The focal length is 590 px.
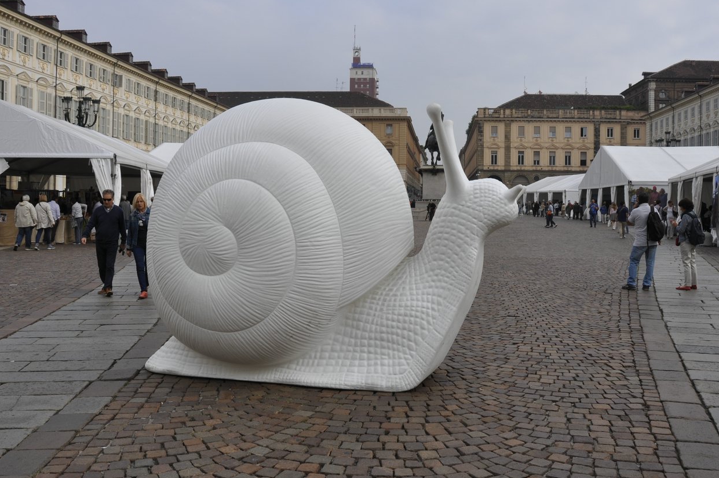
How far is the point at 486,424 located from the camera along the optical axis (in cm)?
379

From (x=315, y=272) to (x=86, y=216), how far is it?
19.4m

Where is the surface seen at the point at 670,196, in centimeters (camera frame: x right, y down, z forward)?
(1315, -179, 2424)

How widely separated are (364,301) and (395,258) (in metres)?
0.40

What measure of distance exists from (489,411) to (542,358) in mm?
1539

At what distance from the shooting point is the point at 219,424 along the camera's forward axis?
12.6ft

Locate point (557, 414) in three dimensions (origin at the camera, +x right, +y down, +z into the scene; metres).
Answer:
(1.34, 1.18, 3.96)

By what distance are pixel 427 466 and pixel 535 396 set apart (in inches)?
57.7

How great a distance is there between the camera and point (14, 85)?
1387 inches

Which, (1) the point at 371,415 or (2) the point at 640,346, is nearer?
(1) the point at 371,415

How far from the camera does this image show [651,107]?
7457 cm

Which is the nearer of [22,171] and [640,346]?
[640,346]

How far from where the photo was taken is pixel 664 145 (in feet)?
193

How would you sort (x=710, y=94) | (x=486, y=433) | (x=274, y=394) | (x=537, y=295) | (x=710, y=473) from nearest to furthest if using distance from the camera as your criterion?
1. (x=710, y=473)
2. (x=486, y=433)
3. (x=274, y=394)
4. (x=537, y=295)
5. (x=710, y=94)

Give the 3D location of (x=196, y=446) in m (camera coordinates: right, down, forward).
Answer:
(-0.93, 1.19, 3.51)

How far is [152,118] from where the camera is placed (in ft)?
163

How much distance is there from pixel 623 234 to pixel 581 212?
17.1 meters

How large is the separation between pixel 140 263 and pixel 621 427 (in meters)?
7.06

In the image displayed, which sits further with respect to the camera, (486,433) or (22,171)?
(22,171)

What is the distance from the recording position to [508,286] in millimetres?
9651

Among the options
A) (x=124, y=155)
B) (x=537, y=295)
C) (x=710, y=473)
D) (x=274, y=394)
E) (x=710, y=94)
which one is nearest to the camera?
(x=710, y=473)

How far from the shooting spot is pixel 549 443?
3485 mm

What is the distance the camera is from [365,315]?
14.5 ft
